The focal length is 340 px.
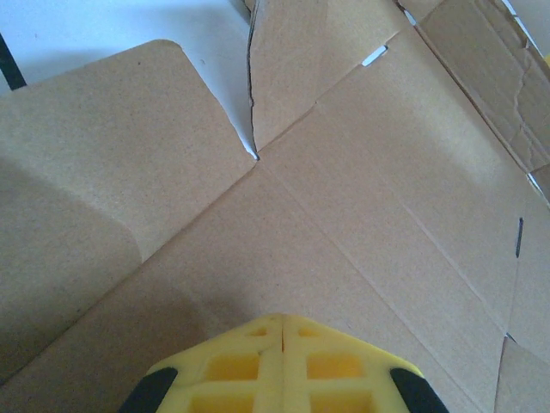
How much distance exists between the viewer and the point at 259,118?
0.124 meters

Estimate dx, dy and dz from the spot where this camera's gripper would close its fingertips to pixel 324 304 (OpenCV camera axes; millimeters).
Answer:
(16, -1, 24)

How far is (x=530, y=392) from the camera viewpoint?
165 mm

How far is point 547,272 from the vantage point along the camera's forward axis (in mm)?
227

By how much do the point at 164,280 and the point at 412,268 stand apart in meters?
0.109

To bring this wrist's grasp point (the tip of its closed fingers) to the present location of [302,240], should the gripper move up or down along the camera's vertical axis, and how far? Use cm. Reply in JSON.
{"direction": "up", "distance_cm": 2.3}

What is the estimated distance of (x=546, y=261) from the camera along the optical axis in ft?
0.760

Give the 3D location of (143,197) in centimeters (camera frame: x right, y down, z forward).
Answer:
(-3.7, -0.3, 9.5)

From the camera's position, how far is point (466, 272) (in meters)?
0.173

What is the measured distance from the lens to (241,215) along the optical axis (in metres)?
0.112

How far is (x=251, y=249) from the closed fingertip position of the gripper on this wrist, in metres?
0.028

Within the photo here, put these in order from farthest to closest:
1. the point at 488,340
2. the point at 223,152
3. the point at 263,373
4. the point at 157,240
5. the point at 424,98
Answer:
the point at 424,98, the point at 488,340, the point at 223,152, the point at 157,240, the point at 263,373

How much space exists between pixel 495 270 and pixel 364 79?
5.12 inches

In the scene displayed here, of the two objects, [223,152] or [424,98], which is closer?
[223,152]

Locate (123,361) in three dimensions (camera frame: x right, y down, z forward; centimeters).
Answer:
(-3.6, 3.7, 8.2)

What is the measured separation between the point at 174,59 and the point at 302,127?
58 millimetres

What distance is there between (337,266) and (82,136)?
0.093 meters

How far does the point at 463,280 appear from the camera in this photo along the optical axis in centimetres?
16.9

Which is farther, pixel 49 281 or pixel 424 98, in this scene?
pixel 424 98

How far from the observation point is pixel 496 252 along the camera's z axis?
19.8cm

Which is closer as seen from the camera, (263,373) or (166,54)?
(263,373)

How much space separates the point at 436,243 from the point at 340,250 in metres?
0.067

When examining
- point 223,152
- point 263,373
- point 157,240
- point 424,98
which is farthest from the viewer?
point 424,98

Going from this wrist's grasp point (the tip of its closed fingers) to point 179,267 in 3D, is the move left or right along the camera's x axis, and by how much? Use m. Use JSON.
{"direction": "left", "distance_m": 0.028}

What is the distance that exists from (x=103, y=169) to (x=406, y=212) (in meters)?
0.132

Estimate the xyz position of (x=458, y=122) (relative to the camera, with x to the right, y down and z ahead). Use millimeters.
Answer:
(131, -61, 238)

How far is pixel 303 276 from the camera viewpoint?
11.7 centimetres
